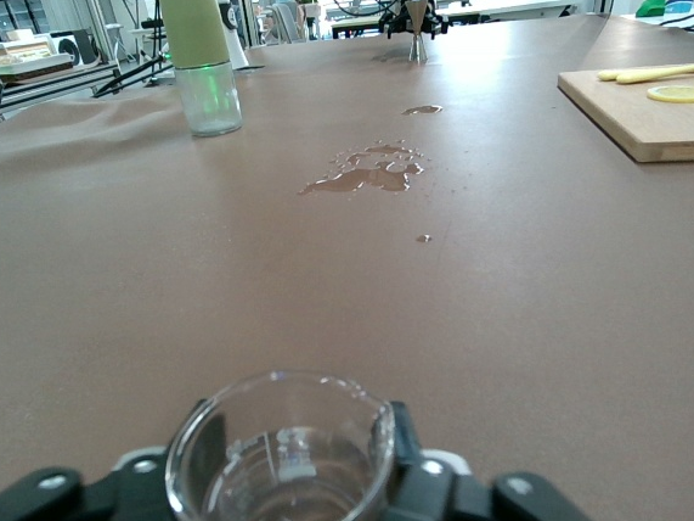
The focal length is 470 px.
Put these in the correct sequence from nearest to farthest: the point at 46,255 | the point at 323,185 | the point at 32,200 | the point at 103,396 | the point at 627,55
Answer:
the point at 103,396
the point at 46,255
the point at 323,185
the point at 32,200
the point at 627,55

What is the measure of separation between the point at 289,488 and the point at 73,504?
6.5 centimetres

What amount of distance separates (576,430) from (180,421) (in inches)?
5.90

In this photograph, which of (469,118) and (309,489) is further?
(469,118)

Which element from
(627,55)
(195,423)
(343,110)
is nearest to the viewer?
(195,423)

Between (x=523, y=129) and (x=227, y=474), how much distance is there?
454 millimetres

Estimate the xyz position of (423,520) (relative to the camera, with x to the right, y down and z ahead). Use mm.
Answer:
(15, 50, 92)

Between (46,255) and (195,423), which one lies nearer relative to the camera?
(195,423)

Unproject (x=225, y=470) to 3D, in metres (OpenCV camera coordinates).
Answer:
(-0.037, 0.064, 0.143)

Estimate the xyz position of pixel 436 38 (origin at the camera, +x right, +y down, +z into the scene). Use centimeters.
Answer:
(25.2, -62.3, 130.8)

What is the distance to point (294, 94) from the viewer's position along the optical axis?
2.585ft

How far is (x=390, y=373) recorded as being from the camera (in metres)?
0.202

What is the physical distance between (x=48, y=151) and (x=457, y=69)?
0.669 metres

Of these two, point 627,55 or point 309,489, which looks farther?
point 627,55

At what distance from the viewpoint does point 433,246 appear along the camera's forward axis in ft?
0.960

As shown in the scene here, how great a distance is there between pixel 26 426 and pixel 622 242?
316 millimetres

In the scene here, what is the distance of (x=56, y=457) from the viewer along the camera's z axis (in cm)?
17.8

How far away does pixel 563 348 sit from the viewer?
20.4 cm

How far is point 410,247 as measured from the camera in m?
0.294

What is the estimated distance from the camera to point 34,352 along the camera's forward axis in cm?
23.6

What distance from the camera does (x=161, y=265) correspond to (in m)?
0.303

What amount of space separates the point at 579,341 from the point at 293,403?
13.1 cm

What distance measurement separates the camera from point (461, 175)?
39.1 centimetres
